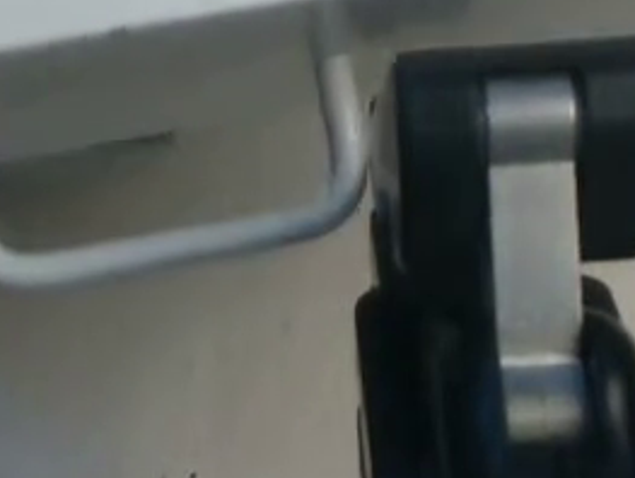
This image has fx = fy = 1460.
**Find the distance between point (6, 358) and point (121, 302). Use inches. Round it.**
2

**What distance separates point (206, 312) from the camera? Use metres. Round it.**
0.53

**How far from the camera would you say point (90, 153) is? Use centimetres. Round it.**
53

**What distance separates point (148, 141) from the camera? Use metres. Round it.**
0.53

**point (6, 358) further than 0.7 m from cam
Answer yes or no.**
no

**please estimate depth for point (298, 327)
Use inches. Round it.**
21

